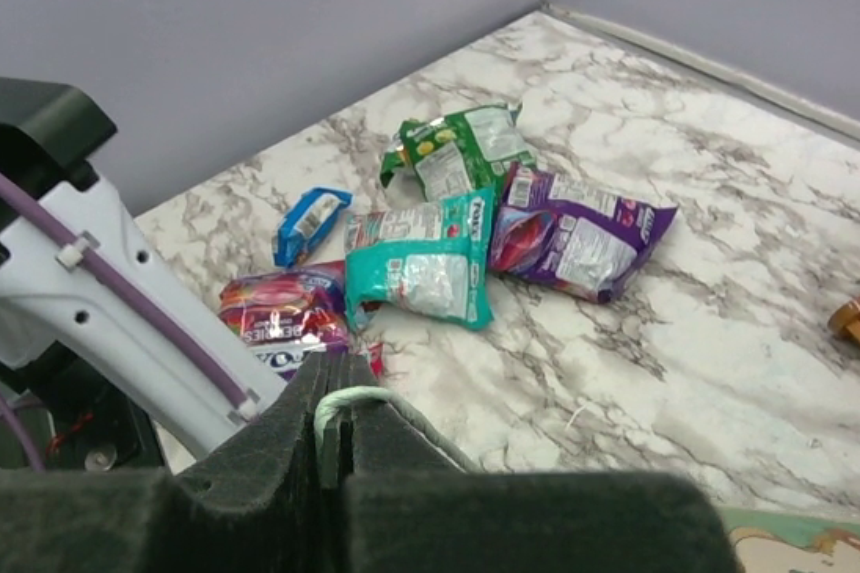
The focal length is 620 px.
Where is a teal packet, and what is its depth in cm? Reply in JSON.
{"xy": [416, 259], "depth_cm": 55.7}
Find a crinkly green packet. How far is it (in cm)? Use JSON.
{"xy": [462, 151], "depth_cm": 60.8}
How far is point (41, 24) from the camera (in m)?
0.647
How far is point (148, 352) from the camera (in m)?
0.254
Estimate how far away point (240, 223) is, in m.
0.731
